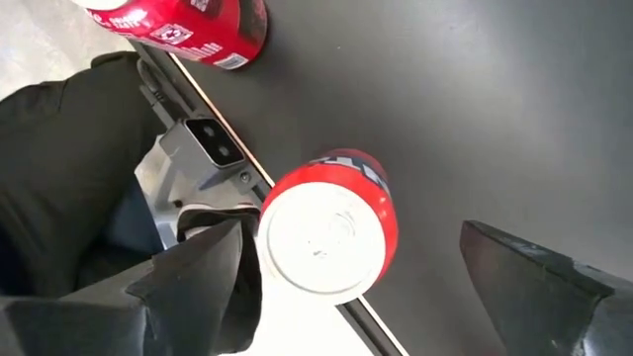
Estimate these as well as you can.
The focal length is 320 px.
farther from viewpoint the upright red can at (331, 232) vs the spot at pixel (609, 89) = The spot at pixel (609, 89)
the spot at pixel (48, 304) depth (from camera) = 4.0 cm
distance camera to the spot at pixel (153, 95) = 22.7 cm
depth diff the spot at pixel (51, 128) - the spot at pixel (587, 282) = 42.8 cm
the spot at pixel (399, 156) z distance from camera = 24.1 cm
distance from camera to the spot at pixel (404, 62) = 22.9 cm
the spot at pixel (399, 156) ↔ the upright red can at (331, 232) distance = 13.2 cm
